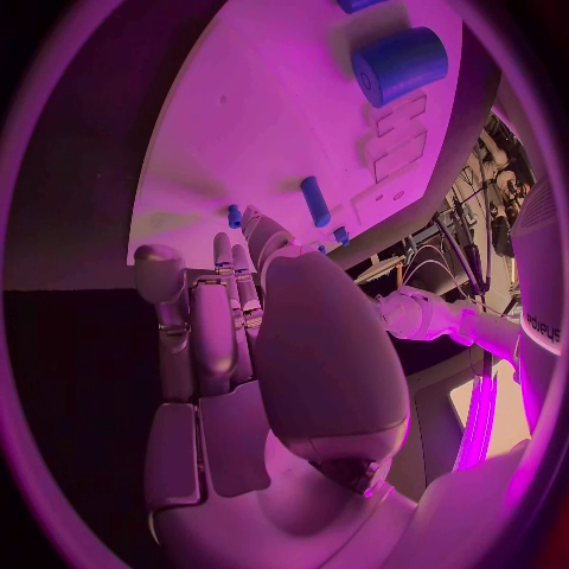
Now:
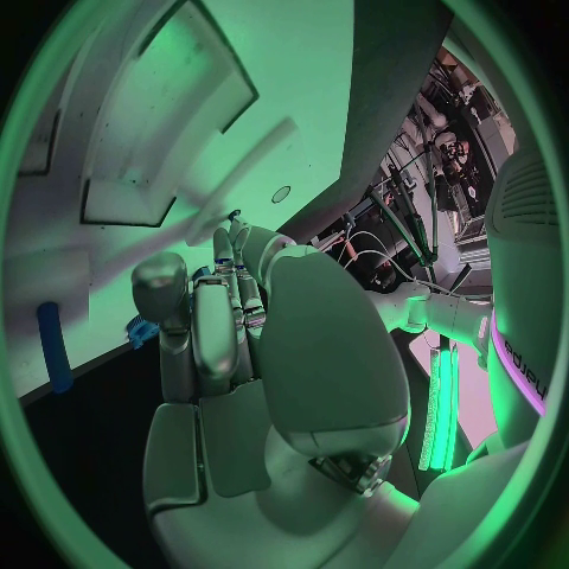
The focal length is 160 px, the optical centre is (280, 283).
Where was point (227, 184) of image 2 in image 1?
[386, 180]
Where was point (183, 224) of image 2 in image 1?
[361, 191]
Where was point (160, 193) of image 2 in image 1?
[385, 171]
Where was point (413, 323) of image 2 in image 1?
[463, 334]
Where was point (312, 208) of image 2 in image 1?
[400, 216]
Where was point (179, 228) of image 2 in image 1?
[359, 192]
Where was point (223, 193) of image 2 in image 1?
[383, 184]
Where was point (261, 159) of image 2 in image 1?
[402, 174]
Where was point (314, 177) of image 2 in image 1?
[411, 192]
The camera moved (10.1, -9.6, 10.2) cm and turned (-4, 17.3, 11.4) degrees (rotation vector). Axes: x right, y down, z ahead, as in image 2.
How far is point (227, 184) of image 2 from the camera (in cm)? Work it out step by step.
Same point in image 1: (386, 180)
Lens distortion: too large to triangulate
Depth ≈ 9.8 cm
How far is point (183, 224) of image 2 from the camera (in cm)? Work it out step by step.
Same point in image 1: (361, 191)
Lens distortion: too large to triangulate
Depth ≈ 10.4 cm
